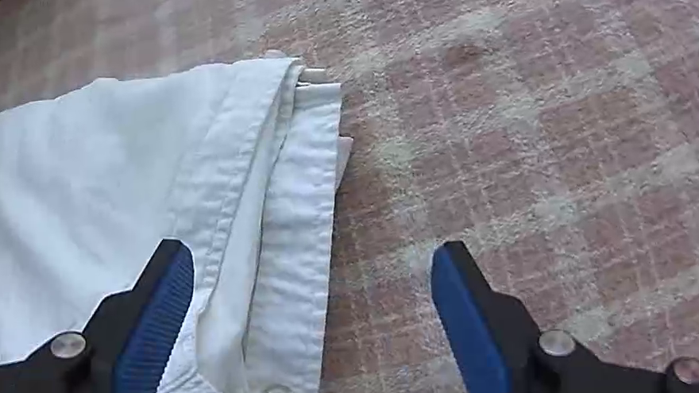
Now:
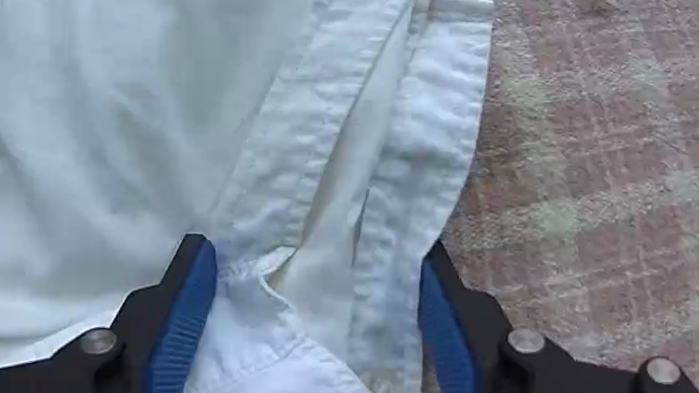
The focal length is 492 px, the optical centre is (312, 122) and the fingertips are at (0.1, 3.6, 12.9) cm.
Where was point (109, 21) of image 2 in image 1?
[82, 151]
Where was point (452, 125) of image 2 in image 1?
[311, 195]
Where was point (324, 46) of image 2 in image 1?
[217, 148]
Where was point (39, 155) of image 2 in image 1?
[48, 249]
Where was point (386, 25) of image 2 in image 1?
[258, 124]
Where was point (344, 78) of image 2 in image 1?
[232, 172]
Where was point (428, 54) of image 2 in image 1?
[293, 140]
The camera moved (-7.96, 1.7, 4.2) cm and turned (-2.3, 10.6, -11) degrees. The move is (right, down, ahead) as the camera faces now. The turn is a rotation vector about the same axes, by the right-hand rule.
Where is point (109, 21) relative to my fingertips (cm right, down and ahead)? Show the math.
In image 1: (82, 151)
Lens distortion: too large to triangulate
Depth by eye ~ 14.1 cm
Right of the camera ~ -6.3 cm
Down from the camera ~ -3.1 cm
Offset = (right, down, depth) - fingertips = (-6.3, -3.1, 14.1) - (0.1, 3.6, 12.9) = (-6.4, -6.7, 1.2) cm
Between the fingers? no
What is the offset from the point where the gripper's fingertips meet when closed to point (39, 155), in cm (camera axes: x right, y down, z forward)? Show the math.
In image 1: (48, 249)
Lens distortion: too large to triangulate
Depth by eye ~ 12.9 cm
Right of the camera ~ -8.1 cm
Down from the camera ~ 1.0 cm
Offset = (right, down, depth) - fingertips = (-8.1, 1.0, 12.9) - (0.1, 3.6, 12.9) = (-8.2, -2.6, 0.0) cm
Between the fingers? no
